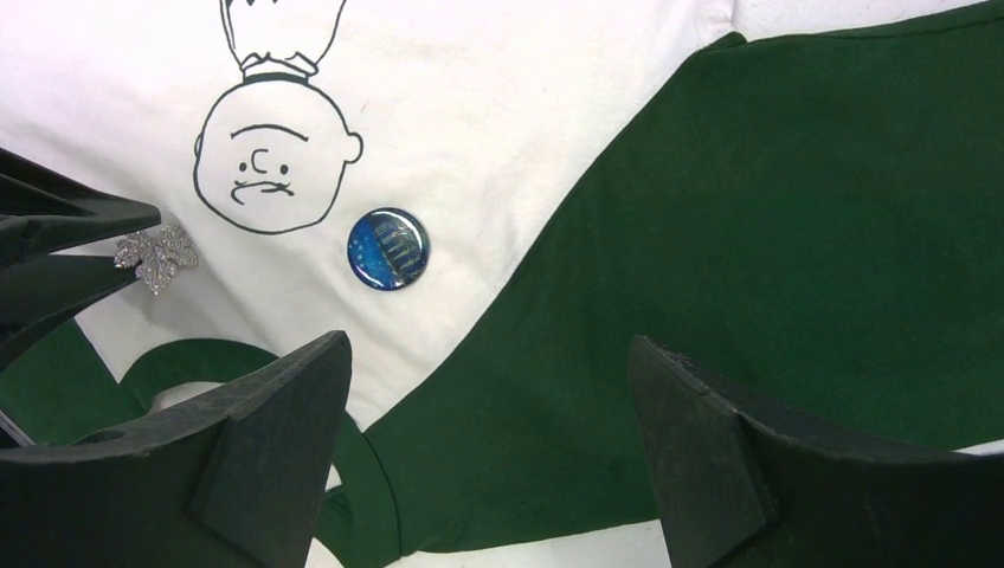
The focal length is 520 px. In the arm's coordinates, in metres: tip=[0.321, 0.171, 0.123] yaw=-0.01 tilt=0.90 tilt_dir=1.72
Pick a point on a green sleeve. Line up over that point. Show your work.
Green sleeve: pixel (735, 237)
Where the gripper would land: (533, 321)
Error right in the picture ≈ 0.097 m
Error up in the picture ≈ 0.040 m
Picture right, in the arm's axes = (cos(yaw), sin(yaw)) = (cos(-0.01), sin(-0.01)) = (1.000, -0.010)
Picture up, in the arm's axes = (-sin(yaw), cos(yaw)) = (0.010, 1.000)
Move = error right × picture right + error up × picture up = 0.097 × (1.000, -0.010) + 0.040 × (0.010, 1.000) = (0.097, 0.039) m
Target = tip + move = (0.321, 0.171) + (0.097, 0.039) = (0.418, 0.210) m
Distance to move = √(0.097² + 0.039²) = 0.105 m
Already lined up (within 0.02 m)? 0.105 ≥ 0.02, so no
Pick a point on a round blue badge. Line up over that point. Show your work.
Round blue badge: pixel (387, 249)
Where the gripper would land: (533, 321)
Error right in the picture ≈ -0.075 m
Error up in the picture ≈ 0.037 m
Picture right, in the arm's axes = (cos(yaw), sin(yaw)) = (cos(-0.01), sin(-0.01)) = (1.000, -0.010)
Picture up, in the arm's axes = (-sin(yaw), cos(yaw)) = (0.010, 1.000)
Move = error right × picture right + error up × picture up = -0.075 × (1.000, -0.010) + 0.037 × (0.010, 1.000) = (-0.075, 0.038) m
Target = tip + move = (0.321, 0.171) + (-0.075, 0.038) = (0.246, 0.209) m
Distance to move = √((-0.075)² + 0.038²) = 0.084 m
Already lined up (within 0.02 m)? 0.084 ≥ 0.02, so no
